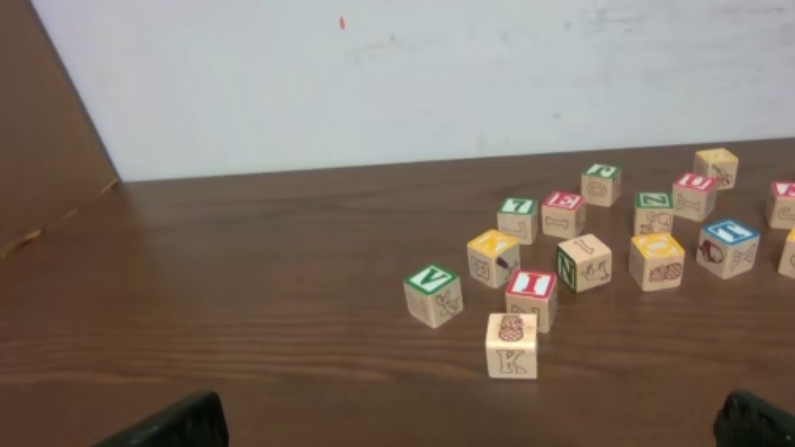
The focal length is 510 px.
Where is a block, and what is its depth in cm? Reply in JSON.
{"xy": [510, 327], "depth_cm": 31.4}
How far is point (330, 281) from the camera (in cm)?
43.1
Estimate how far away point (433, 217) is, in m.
0.506
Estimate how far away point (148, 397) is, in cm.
33.7
